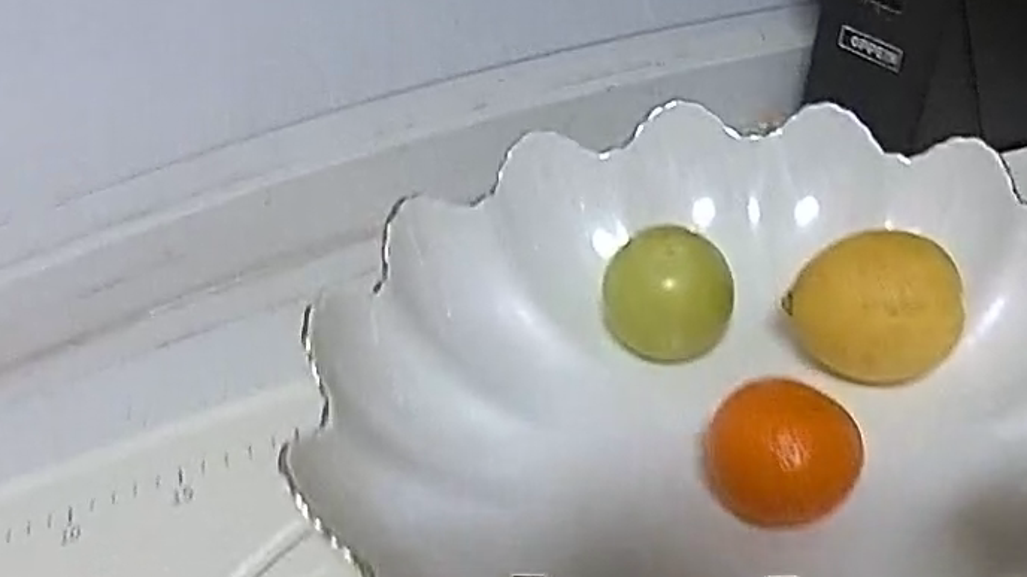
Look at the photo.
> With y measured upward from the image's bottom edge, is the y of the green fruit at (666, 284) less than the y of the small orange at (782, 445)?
no
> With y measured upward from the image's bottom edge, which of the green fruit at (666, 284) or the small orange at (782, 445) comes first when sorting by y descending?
the green fruit
